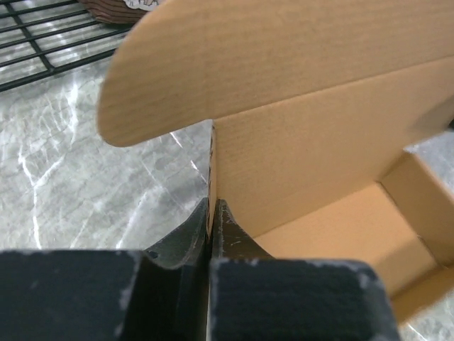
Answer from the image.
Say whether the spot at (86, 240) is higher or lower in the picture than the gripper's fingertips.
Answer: lower
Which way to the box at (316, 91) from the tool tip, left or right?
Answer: right
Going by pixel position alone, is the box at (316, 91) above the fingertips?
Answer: yes
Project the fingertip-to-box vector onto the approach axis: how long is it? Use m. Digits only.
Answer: 0.023
